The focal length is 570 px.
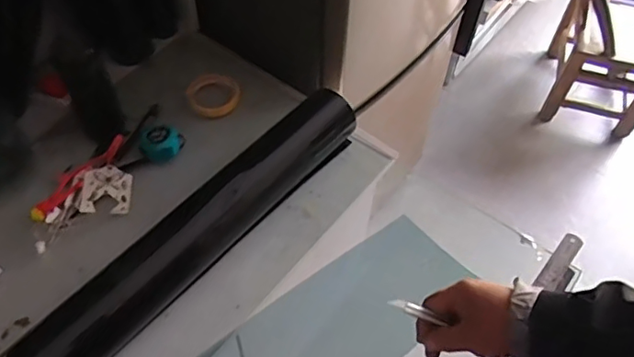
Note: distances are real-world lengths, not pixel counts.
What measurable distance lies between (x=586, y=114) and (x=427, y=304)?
1505mm

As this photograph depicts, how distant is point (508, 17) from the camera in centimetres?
196.7

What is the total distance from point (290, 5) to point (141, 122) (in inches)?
15.34

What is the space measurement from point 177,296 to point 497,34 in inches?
63.27

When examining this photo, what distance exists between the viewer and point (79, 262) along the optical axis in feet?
2.796

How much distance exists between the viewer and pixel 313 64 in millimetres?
1243

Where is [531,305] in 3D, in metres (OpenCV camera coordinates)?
(0.198, 0.118, 0.531)

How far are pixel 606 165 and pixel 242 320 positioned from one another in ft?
4.596

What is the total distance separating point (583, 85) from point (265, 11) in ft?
3.566

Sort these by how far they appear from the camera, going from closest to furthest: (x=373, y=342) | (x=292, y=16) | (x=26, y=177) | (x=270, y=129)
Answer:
(x=373, y=342), (x=26, y=177), (x=270, y=129), (x=292, y=16)

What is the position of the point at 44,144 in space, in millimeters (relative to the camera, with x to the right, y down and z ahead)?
(-473, -58, 974)

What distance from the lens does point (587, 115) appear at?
6.092 feet

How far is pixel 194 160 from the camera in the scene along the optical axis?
1.010 meters

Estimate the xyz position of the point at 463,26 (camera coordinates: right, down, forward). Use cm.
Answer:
(36.9, -38.3, 143.1)

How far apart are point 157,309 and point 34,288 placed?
0.184m

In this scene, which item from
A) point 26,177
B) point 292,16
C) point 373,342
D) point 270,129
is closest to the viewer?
point 373,342

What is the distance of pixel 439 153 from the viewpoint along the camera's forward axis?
1.906 meters

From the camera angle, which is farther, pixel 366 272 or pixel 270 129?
pixel 270 129

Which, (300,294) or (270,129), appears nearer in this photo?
(300,294)

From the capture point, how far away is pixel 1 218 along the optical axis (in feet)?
2.960

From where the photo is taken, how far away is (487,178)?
187.0cm

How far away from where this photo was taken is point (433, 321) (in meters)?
0.591

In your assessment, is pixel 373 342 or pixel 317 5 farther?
pixel 317 5
